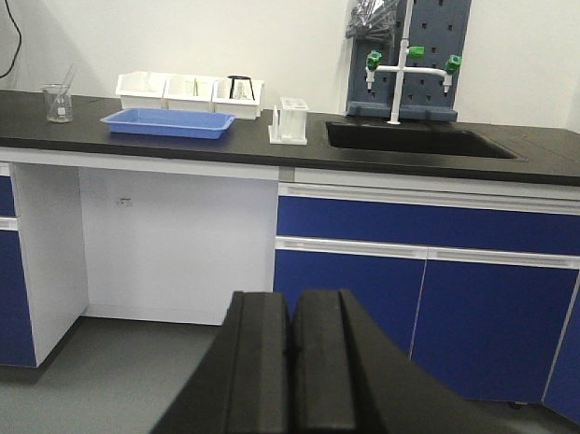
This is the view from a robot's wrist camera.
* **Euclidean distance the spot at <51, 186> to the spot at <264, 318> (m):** 1.4
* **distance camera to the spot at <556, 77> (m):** 1.7
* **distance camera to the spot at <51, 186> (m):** 1.4
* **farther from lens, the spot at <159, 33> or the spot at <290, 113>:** spot at <159, 33>
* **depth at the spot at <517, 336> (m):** 1.3
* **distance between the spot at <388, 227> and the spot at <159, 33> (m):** 1.1
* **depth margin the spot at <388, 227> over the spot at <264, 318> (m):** 1.1
